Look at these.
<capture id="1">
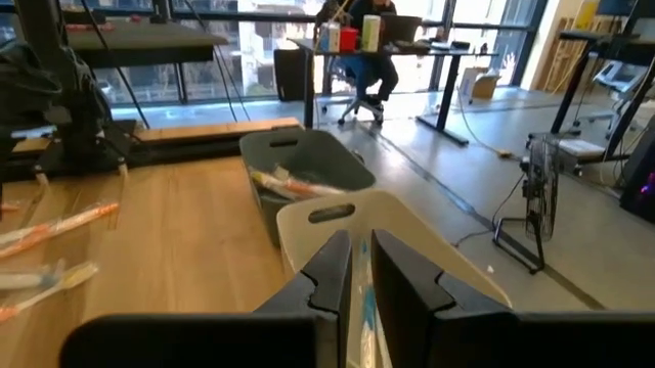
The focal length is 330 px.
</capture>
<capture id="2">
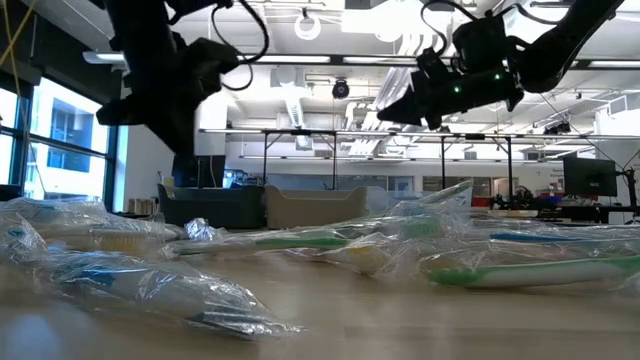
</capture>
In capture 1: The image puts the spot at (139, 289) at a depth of 1.1 feet.
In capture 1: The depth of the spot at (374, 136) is 9.9 feet.
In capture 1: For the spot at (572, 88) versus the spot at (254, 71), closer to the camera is the spot at (572, 88).
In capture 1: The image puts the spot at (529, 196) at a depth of 5.5 feet.
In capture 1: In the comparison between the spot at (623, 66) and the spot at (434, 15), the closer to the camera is the spot at (623, 66).
